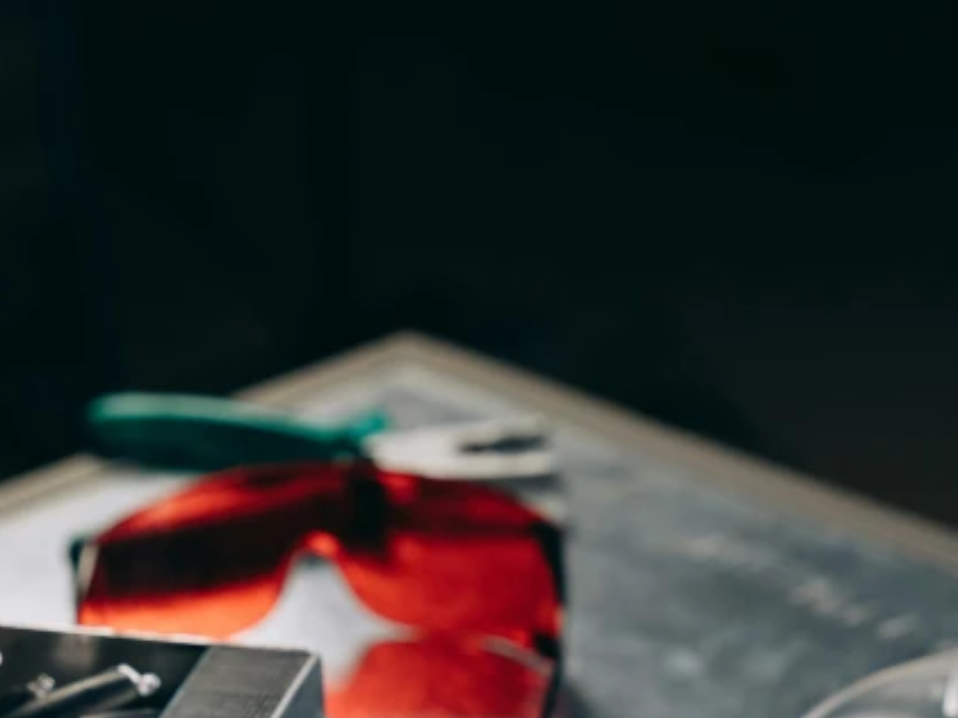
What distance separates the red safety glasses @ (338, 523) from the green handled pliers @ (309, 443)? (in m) 0.059
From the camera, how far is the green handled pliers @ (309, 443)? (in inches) 38.8
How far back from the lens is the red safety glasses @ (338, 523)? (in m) 0.933
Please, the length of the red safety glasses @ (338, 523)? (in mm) 147
